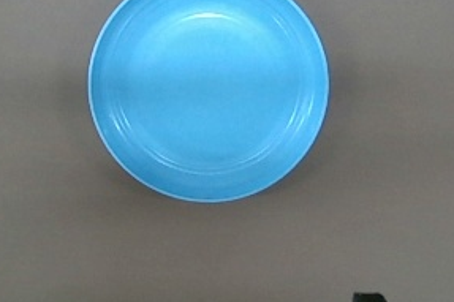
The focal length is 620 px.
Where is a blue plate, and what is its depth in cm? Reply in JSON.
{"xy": [209, 83], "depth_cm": 52.4}
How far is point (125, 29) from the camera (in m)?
0.51
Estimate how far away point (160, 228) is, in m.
0.55
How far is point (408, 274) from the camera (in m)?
0.56
